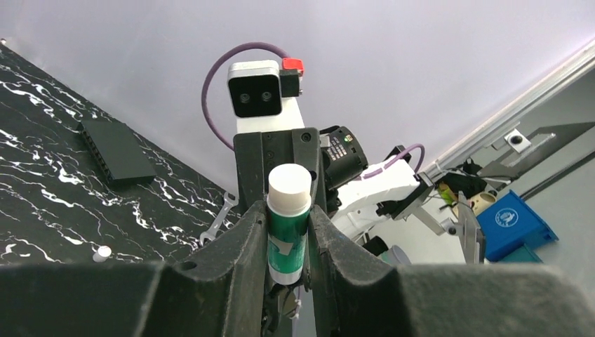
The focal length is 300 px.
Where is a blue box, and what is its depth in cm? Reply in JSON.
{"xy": [513, 227], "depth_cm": 223.7}
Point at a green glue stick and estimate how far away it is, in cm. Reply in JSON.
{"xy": [290, 178], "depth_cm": 12.3}
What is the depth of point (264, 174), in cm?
24.0
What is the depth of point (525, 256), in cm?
218.8
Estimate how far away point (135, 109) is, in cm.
76.4
